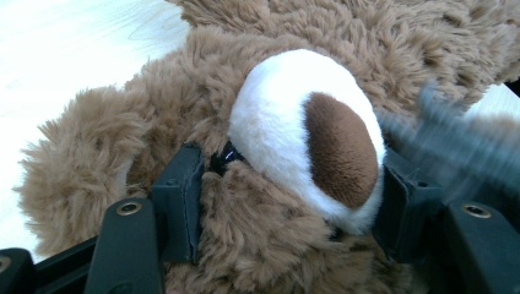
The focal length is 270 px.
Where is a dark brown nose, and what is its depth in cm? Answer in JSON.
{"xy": [340, 147], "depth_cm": 8.1}
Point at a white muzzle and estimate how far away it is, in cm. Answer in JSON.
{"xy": [288, 123], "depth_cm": 8.3}
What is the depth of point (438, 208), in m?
0.074
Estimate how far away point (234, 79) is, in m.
0.104
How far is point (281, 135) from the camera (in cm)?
8.2
